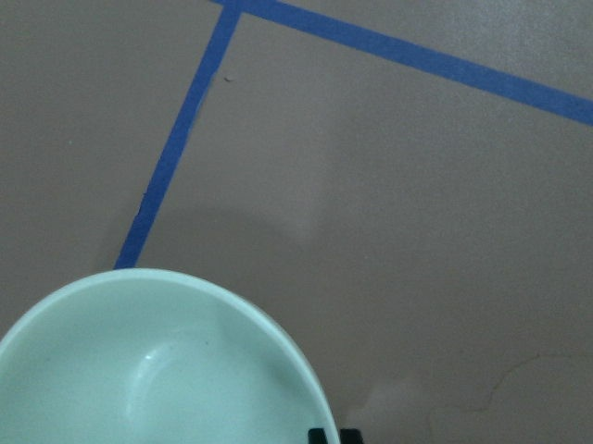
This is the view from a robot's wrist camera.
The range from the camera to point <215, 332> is 176 millimetres.
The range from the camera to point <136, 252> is 201 millimetres.
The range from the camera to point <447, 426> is 175 millimetres.
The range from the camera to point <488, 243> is 176 millimetres.
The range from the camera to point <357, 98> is 188 millimetres.
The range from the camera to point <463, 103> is 181 millimetres.
